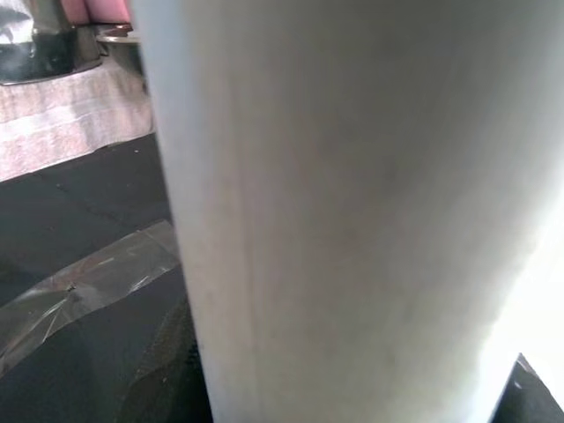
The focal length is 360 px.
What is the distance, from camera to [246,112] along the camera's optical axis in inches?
1.80

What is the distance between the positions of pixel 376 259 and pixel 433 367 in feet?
0.078

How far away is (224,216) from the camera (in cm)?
5.3

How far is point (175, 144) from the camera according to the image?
55 millimetres

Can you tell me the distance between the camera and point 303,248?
0.164 feet

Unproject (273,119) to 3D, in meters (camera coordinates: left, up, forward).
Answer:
(0.001, 0.011, 0.045)

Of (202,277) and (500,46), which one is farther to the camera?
(202,277)

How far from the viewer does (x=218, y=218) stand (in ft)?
0.176

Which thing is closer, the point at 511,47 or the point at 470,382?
the point at 511,47

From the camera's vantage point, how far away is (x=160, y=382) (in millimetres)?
64

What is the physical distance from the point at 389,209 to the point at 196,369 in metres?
0.048

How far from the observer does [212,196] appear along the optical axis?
0.053 metres

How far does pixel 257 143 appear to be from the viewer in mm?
46

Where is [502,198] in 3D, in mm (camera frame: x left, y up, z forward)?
(-29, 1, 47)

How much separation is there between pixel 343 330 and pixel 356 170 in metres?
0.025

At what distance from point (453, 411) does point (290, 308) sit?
0.119ft

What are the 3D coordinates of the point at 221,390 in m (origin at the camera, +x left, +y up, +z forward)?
(0.011, -0.035, 0.067)

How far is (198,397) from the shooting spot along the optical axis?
0.219 feet

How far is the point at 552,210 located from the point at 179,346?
0.067m
